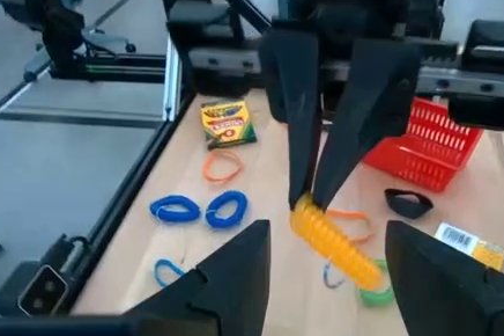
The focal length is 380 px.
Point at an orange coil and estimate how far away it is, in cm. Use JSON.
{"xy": [311, 223], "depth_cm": 14.4}
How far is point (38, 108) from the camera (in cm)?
211.2
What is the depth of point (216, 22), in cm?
19.1
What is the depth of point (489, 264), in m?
0.382
